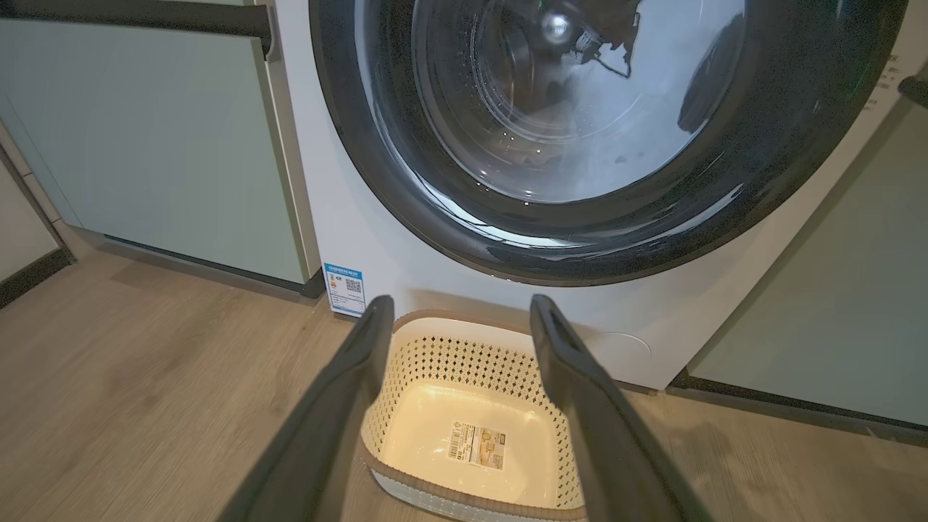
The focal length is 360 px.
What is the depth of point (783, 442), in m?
0.56
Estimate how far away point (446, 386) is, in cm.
57.8
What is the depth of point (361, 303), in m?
0.62
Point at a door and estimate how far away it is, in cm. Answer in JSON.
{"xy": [581, 246], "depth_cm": 40.3}
